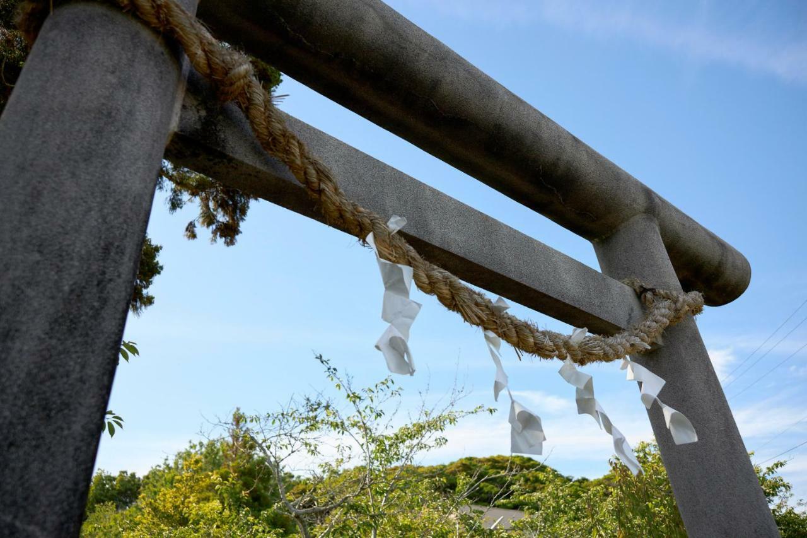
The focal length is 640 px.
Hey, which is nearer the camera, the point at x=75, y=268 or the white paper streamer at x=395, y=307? point at x=75, y=268
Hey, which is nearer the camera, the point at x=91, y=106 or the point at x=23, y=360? point at x=23, y=360
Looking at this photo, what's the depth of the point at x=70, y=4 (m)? 1.61
